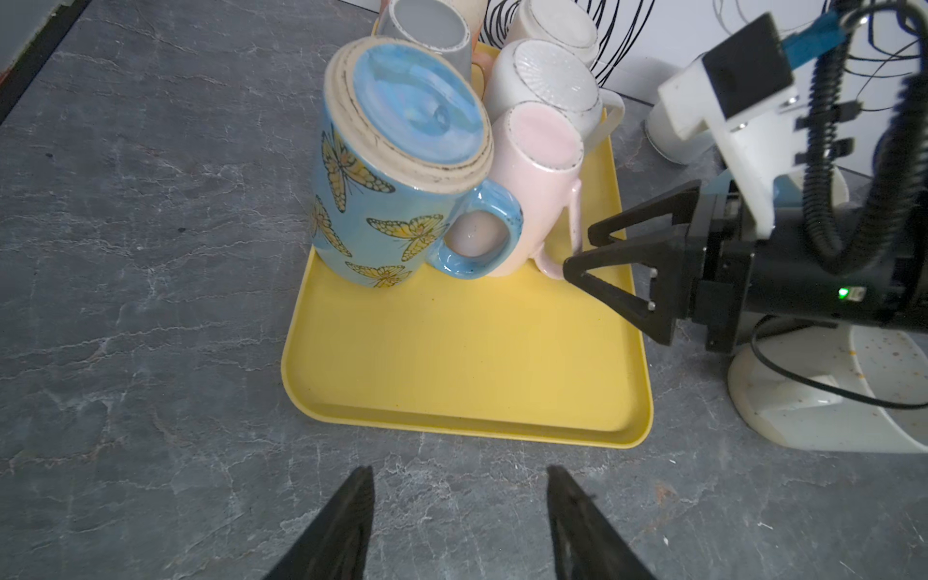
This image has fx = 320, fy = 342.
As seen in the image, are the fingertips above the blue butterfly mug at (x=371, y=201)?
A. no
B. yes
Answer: A.
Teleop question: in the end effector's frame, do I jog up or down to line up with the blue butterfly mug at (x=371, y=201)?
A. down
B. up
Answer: B.
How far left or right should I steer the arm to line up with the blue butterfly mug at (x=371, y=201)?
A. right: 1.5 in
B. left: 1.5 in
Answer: B.
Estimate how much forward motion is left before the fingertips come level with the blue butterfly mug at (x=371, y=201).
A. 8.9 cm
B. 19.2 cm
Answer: A.
